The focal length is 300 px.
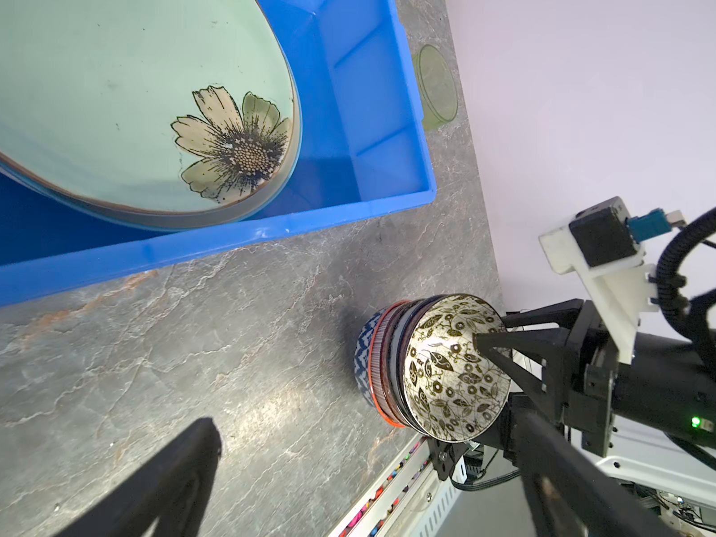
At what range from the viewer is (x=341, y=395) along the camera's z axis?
1.054 ft

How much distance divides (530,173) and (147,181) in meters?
0.62

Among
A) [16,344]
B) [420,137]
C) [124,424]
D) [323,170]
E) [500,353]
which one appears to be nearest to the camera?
[16,344]

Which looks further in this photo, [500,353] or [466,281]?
[466,281]

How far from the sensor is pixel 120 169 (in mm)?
173

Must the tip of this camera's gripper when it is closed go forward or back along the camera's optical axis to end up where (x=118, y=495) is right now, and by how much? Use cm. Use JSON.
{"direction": "back", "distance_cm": 3.0}

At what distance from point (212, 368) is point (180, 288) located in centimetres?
6.3

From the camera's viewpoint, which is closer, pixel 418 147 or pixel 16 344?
pixel 16 344

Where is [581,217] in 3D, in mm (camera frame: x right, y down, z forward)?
(138, -30, 184)

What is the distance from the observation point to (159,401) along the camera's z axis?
213 millimetres

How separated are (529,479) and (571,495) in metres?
0.02

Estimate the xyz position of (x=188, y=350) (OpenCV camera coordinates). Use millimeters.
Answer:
(-126, 57, 228)

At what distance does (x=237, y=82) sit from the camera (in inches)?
9.19

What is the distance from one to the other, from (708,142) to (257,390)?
2.246 feet

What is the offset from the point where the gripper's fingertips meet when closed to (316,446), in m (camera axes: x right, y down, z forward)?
(-0.040, 0.111, 0.200)

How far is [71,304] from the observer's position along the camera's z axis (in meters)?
0.19

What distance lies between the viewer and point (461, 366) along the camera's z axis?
0.31 metres

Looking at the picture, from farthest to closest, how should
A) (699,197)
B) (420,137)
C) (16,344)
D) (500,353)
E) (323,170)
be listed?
(699,197)
(323,170)
(420,137)
(500,353)
(16,344)

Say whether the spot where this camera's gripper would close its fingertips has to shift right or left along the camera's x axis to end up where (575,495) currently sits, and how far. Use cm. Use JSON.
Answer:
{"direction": "right", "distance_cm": 4.9}

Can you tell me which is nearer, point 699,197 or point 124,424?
point 124,424

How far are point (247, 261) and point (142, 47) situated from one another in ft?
0.50

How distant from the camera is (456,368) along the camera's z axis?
0.31 meters

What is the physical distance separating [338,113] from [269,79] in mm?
121

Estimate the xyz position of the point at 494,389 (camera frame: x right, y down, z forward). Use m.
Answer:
(0.127, 0.105, 0.281)

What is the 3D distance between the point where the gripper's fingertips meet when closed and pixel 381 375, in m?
0.18

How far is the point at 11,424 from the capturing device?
16.7 centimetres

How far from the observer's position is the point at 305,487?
28.3cm
